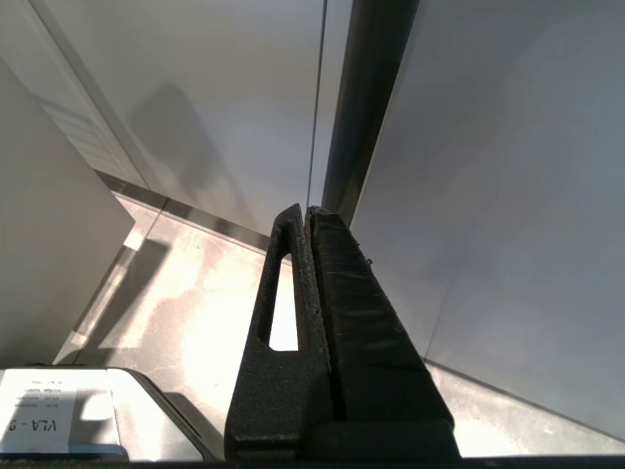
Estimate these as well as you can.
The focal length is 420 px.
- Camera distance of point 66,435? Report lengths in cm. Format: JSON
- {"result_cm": 49.0}
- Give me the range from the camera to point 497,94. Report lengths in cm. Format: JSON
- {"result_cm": 20.2}
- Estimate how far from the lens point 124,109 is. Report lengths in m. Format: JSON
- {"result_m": 0.532}
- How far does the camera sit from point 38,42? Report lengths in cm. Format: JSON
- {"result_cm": 46.4}
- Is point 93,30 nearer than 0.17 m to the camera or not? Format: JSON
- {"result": false}
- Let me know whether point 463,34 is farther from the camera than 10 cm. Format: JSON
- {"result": true}
